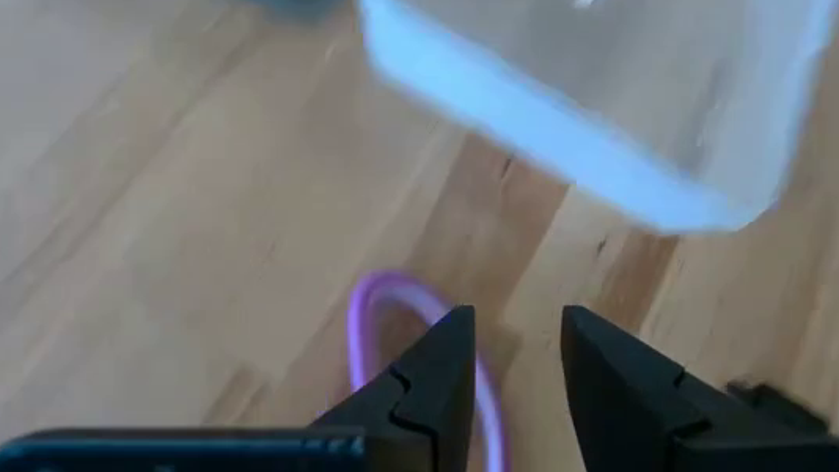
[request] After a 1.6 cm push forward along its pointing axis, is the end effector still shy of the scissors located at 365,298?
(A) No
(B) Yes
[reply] B
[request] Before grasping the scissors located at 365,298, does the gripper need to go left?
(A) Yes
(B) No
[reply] A
